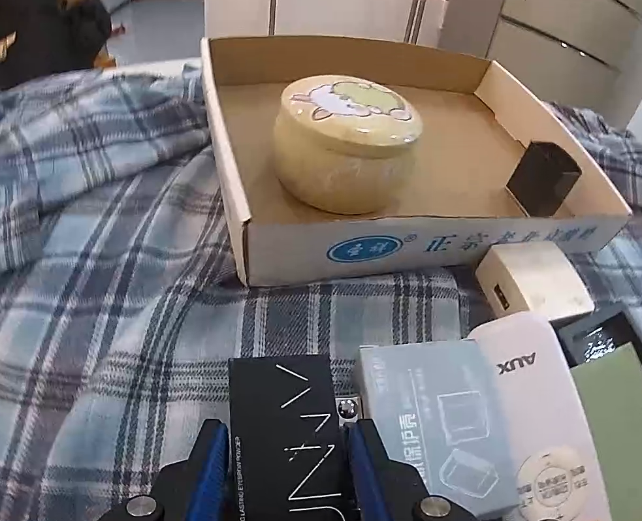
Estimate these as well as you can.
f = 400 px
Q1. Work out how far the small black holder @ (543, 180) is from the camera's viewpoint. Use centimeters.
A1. 21.3 centimeters or so.

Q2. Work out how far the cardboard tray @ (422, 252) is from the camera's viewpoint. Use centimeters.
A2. 16.7 centimeters or so.

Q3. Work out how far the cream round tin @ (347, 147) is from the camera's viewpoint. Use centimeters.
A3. 16.5 centimeters or so.

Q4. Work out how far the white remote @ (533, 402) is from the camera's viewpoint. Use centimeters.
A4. 12.6 centimeters or so.

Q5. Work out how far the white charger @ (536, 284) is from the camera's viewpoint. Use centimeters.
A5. 16.4 centimeters or so.

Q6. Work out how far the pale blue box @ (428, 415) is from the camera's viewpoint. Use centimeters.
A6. 11.7 centimeters or so.

